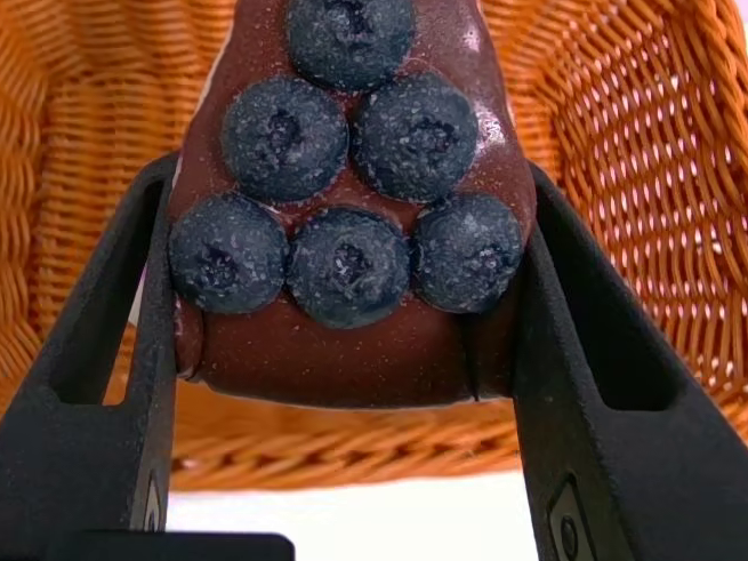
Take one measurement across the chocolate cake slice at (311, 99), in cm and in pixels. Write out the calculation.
Real size ≈ 3.7 cm
Endpoints: (202, 99), (505, 99)
Size in the image = 505 − 202 = 303 px
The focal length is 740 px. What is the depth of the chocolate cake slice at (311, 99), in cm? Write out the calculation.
Distance = focal length × real size ÷ size in the image = 740 × 3.7 ÷ 303 = 9.0 cm
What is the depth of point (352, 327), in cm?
9.1
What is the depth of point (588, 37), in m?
0.304
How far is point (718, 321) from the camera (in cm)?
24.9
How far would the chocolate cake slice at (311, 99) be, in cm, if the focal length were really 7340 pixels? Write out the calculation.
Distance = focal length × real size ÷ size in the image = 7340 × 3.7 ÷ 303 = 89.6 cm
